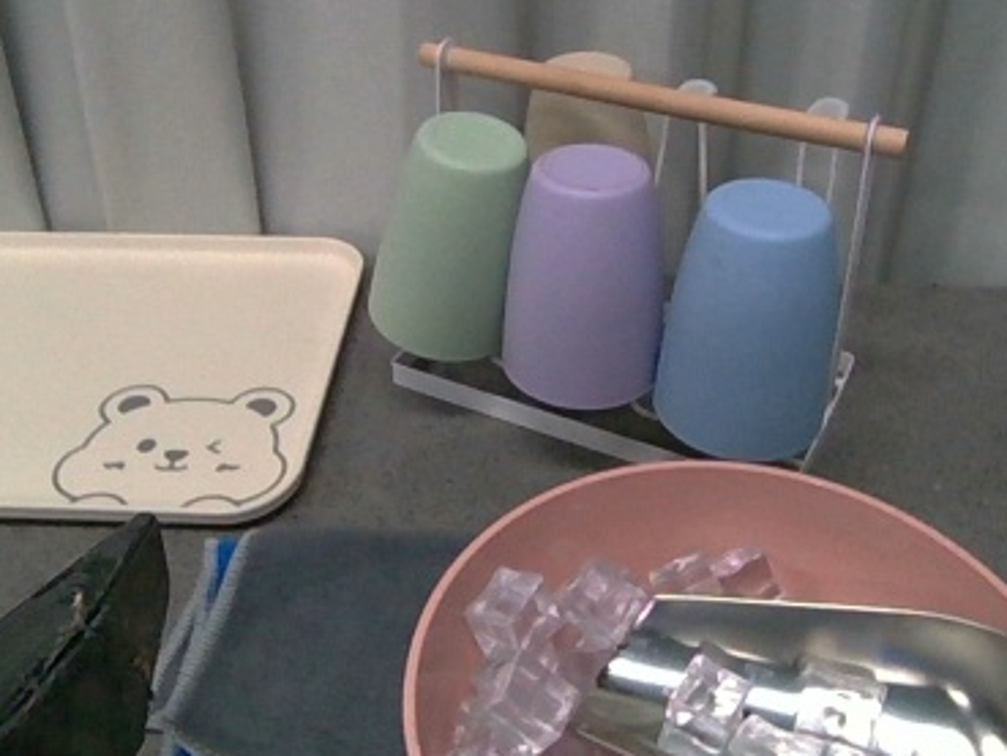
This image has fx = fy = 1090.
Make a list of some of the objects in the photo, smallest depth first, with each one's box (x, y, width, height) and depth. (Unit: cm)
clear ice cube: [794, 660, 93, 88], 32.3 cm
clear ice cube: [464, 565, 79, 93], 36.5 cm
clear ice cube: [712, 546, 71, 54], 39.0 cm
clear ice cube: [650, 551, 70, 44], 39.5 cm
plastic cup: [652, 177, 189, 284], 45.6 cm
plastic cup: [502, 142, 161, 267], 47.9 cm
plastic cup: [368, 112, 159, 251], 51.6 cm
cup drying rack: [390, 38, 519, 434], 55.3 cm
plastic cup: [524, 52, 126, 109], 57.9 cm

